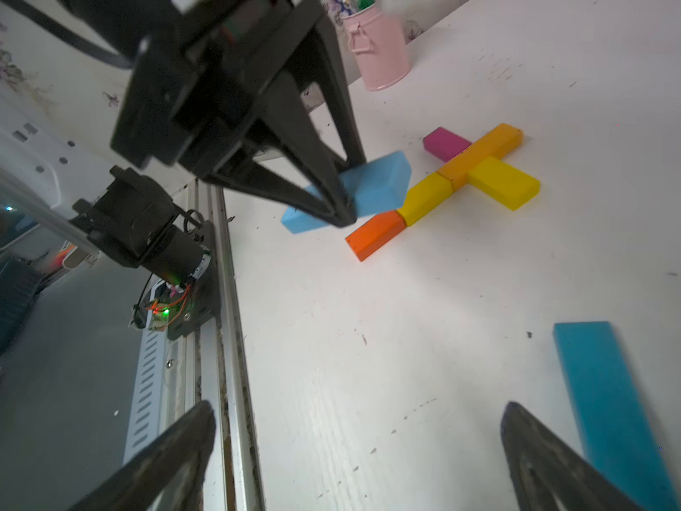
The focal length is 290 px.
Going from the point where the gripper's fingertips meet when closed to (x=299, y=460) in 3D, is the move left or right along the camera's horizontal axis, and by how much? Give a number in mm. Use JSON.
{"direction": "left", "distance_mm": 35}

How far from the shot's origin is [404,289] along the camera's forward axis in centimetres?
26.3

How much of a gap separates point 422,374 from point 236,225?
1.176 ft

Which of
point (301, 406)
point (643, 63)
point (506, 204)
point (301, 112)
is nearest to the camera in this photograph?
point (301, 112)

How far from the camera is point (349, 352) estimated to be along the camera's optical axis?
0.823 feet

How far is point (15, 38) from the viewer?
0.45 meters

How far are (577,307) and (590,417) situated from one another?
71 millimetres

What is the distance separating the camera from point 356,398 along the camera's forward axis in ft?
0.74

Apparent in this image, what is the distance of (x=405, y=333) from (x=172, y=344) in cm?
28.6

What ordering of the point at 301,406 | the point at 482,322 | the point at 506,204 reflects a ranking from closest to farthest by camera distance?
the point at 482,322, the point at 301,406, the point at 506,204

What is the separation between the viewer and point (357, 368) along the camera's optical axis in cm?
24.0

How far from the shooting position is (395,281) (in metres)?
0.27

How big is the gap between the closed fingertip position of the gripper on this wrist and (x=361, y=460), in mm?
135

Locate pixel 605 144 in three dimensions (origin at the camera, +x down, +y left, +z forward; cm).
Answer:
(-9.7, -24.8, 25.8)

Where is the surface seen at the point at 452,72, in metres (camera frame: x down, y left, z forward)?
(-0.272, -0.179, 0.448)

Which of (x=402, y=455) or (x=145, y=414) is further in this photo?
(x=145, y=414)

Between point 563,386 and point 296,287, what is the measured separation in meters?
0.24

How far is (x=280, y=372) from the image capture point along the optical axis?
271 millimetres

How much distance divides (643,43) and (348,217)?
41.9 cm

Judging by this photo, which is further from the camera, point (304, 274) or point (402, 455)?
point (304, 274)

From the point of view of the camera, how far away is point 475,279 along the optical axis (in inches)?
9.40

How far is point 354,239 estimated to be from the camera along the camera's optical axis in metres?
0.31

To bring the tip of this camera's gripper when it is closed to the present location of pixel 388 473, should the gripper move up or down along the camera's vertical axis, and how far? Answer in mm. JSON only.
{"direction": "down", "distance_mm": 85}

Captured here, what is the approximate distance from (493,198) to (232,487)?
0.33 meters

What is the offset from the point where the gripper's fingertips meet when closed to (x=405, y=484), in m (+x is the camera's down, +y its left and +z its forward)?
(0.087, -0.038, 0.087)

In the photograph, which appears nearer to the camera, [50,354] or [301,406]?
[301,406]

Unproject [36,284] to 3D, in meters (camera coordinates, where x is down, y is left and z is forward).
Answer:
(0.058, 0.659, 0.647)
